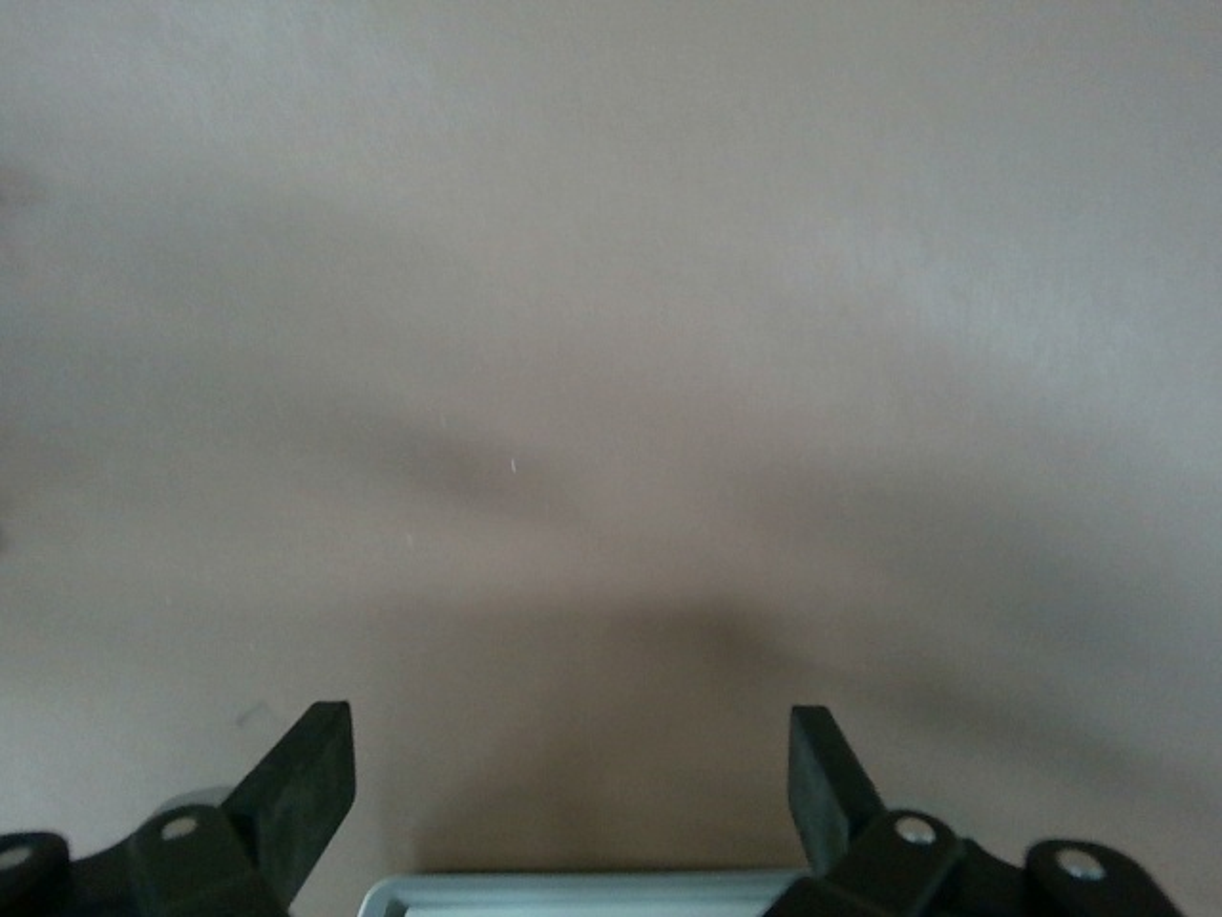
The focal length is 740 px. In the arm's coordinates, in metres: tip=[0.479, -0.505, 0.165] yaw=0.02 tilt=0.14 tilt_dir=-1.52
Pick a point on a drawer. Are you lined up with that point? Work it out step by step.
Drawer: pixel (575, 891)
Spot straight below the gripper: (591, 518)
Error right in the picture ≈ -0.012 m
Error up in the picture ≈ -0.191 m
Picture right, in the arm's axes = (cos(yaw), sin(yaw)) = (cos(0.02), sin(0.02)) = (1.000, 0.020)
Picture up, in the arm's axes = (-sin(yaw), cos(yaw)) = (-0.020, 1.000)
Move = error right · picture right + error up · picture up = -0.012 · (1.000, 0.020) + (-0.191) · (-0.020, 1.000) = (-0.008, -0.191) m
Goal = tip + move = (0.479, -0.505) + (-0.008, -0.191) = (0.471, -0.696) m
Length of the move = √((-0.008)² + (-0.191)²) = 0.191 m
Lined up (within 0.02 m)? 0.191 ≥ 0.02, so no
